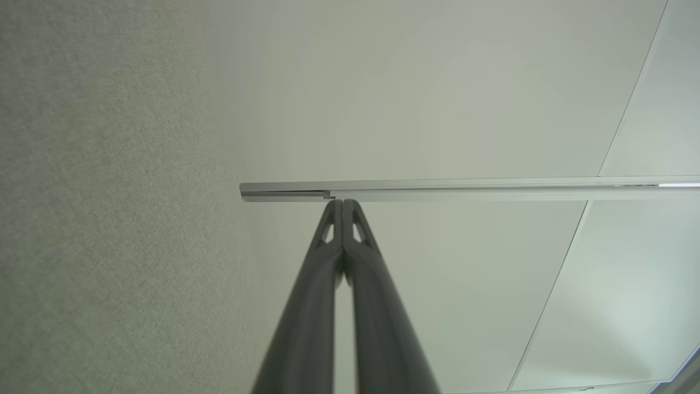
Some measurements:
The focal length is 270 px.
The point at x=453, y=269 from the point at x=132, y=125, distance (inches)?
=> about 34.7 inches
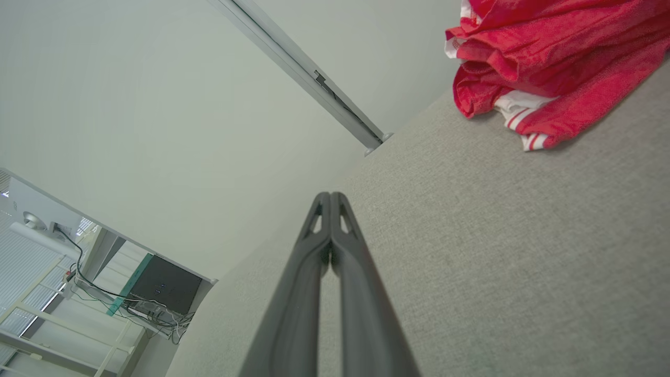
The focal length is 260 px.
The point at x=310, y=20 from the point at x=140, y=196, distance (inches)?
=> about 33.3 inches
